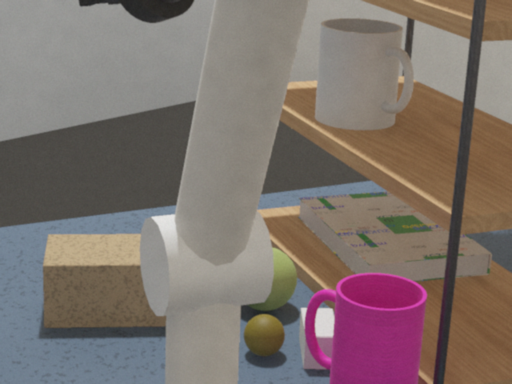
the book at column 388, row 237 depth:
125.0 centimeters
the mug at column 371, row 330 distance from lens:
90.5 centimeters
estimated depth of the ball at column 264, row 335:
103.1 centimeters
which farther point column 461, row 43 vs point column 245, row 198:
point column 461, row 43
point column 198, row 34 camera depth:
541.8 centimeters
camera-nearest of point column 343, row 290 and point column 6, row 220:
point column 343, row 290
